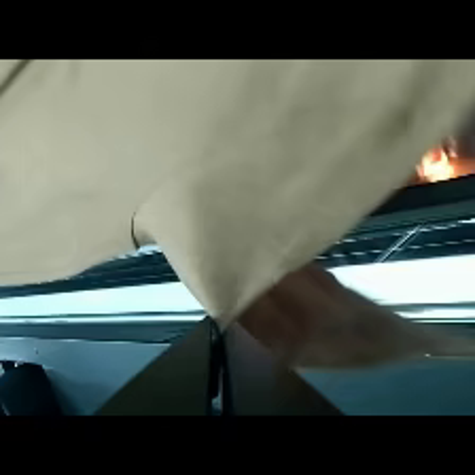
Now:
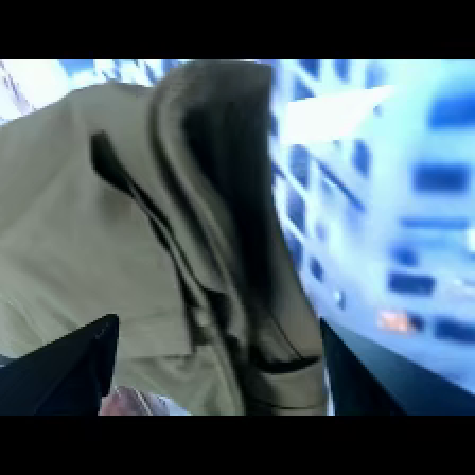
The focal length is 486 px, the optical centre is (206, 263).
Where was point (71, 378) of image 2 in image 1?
on the gripper
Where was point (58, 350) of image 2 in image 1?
on the gripper
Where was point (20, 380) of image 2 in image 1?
on the gripper
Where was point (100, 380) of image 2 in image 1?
on the gripper
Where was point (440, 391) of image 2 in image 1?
on the gripper
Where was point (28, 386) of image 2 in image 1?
on the gripper
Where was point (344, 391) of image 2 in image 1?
on the gripper
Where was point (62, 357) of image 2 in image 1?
on the gripper
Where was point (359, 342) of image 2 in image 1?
on the gripper
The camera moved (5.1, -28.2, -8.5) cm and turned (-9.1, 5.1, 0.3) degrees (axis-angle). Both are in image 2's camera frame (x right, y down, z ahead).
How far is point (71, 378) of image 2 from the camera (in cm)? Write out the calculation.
Same point in image 1: it moves with the camera, so can't triangulate
Depth by eye ≈ 12.6 cm
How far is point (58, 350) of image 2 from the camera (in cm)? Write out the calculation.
Same point in image 1: it moves with the camera, so can't triangulate
Depth by eye ≈ 13.0 cm
